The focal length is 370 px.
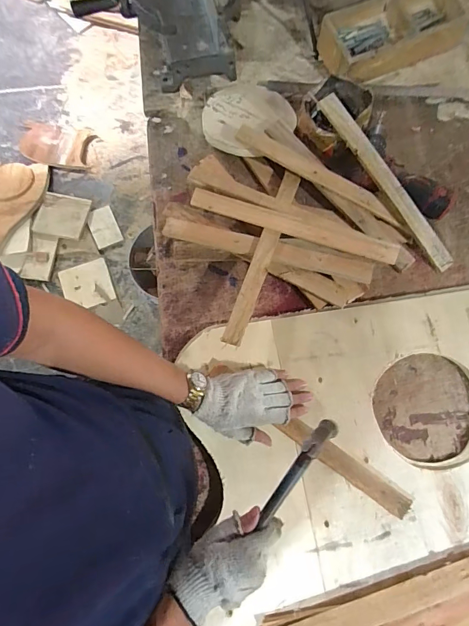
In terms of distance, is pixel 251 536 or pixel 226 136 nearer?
pixel 251 536

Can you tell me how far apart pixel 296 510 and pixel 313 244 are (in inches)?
17.04

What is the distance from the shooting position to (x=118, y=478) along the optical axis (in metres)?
0.354

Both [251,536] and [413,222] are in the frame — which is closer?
[251,536]

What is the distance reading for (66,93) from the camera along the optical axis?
1775 millimetres

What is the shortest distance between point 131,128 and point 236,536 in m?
1.724

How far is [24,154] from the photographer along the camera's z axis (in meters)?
1.683

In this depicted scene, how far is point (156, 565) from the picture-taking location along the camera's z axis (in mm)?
347

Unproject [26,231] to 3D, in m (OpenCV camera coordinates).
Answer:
(-0.807, -0.309, 1.529)

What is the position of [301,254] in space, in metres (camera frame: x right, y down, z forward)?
(0.117, -0.099, 0.644)

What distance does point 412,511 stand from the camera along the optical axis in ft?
1.709

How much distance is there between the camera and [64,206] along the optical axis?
1.570 meters

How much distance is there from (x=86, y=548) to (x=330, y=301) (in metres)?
0.496

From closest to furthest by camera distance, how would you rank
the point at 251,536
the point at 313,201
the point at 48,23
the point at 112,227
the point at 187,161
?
the point at 251,536 < the point at 313,201 < the point at 187,161 < the point at 112,227 < the point at 48,23

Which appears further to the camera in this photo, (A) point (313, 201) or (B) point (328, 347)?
(A) point (313, 201)

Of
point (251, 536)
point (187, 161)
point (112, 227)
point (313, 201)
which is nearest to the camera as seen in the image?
point (251, 536)

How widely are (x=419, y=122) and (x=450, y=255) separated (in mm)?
282

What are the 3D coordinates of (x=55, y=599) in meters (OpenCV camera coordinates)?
(-0.120, 0.193, 0.239)

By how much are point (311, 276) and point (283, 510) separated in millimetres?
382

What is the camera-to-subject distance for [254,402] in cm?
54.7

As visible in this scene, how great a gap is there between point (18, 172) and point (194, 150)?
1.217 m

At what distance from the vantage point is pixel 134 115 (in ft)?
5.661

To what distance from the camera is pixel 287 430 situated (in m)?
0.565
